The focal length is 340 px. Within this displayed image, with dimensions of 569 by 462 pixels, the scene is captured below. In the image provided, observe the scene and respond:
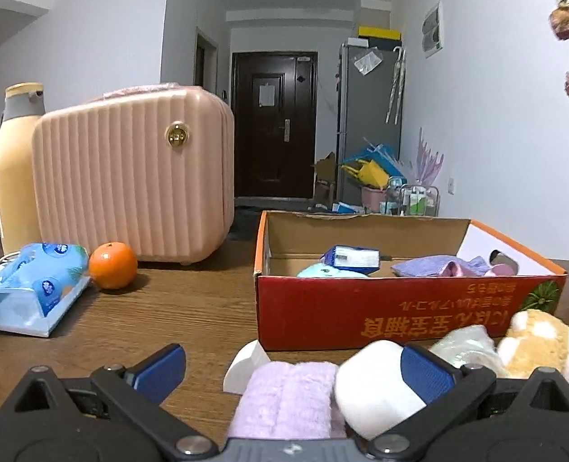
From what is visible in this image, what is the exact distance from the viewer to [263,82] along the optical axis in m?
4.459

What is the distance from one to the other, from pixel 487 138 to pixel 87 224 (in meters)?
1.540

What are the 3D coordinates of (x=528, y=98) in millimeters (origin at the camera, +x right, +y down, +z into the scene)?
(892, -522, 945)

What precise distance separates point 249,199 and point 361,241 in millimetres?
4447

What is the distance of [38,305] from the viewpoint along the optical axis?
0.257m

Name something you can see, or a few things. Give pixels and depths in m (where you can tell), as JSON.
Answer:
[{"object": "light blue plush", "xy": [325, 272]}, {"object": "pink suitcase", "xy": [133, 175], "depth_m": 0.405}, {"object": "blue tissue pack", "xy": [32, 288], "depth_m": 0.255}, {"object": "small tissue pack", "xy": [352, 258], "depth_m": 0.357}, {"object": "red cardboard box", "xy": [386, 310], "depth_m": 0.264}, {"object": "tall yellow bottle", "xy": [16, 166], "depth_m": 0.423}]

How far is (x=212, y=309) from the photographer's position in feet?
1.124

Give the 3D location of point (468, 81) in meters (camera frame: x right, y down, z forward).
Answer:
(0.938, -0.799, 1.441)

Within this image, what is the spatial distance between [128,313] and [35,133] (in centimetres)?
31.7

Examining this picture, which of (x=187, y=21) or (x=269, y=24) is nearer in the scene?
(x=187, y=21)

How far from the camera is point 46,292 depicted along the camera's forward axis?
0.886 ft

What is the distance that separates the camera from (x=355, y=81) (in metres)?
2.726

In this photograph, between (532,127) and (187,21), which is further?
(187,21)

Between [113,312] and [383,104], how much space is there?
2920 millimetres

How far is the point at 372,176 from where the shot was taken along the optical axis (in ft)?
8.318

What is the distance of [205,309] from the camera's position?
342 millimetres

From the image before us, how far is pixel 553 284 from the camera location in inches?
10.43
